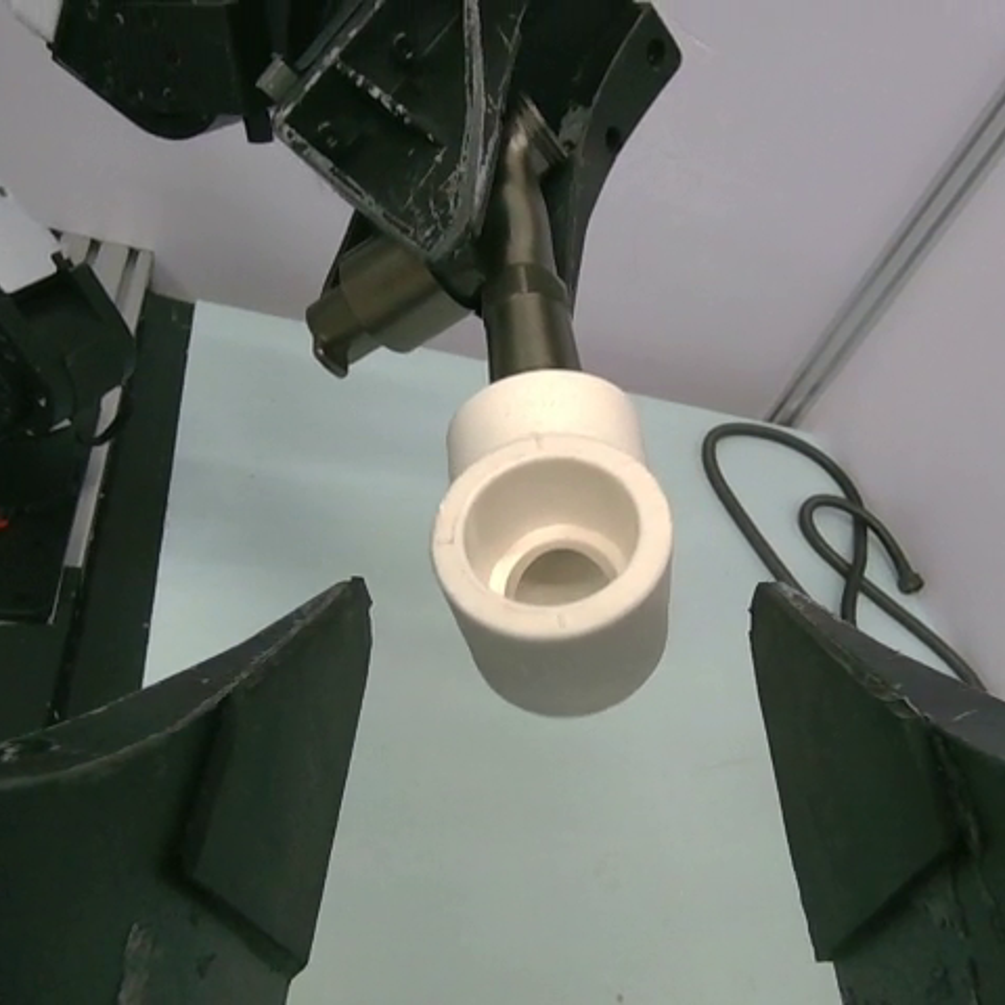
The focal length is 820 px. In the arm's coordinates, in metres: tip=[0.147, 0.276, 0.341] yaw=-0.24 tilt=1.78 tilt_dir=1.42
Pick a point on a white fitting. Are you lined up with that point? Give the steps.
White fitting: at (553, 522)
Going straight down, the gripper lands at: (559, 599)
Error right in the picture ≈ -0.010 m
Error up in the picture ≈ -0.007 m, ignoring height (the point only appears above the landing spot because of the viewpoint)
Picture right, in the arm's axes = (cos(yaw), sin(yaw)) = (cos(-0.24), sin(-0.24)) = (0.971, -0.238)
Picture up, in the arm's axes = (-sin(yaw), cos(yaw)) = (0.238, 0.971)
Move = error right * picture right + error up * picture up = -0.010 * (0.971, -0.238) + (-0.007) * (0.238, 0.971) = (-0.011, -0.004) m
Goal = tip + move = (0.147, 0.276) + (-0.011, -0.004) = (0.136, 0.272) m
Distance to move = sqrt((-0.011)^2 + (-0.004)^2) = 0.012 m
Lined up (within 0.02 m)? 0.012 < 0.02, so yes
